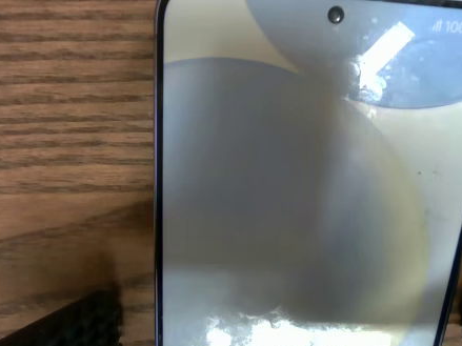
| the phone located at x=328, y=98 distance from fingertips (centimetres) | 5.9 |
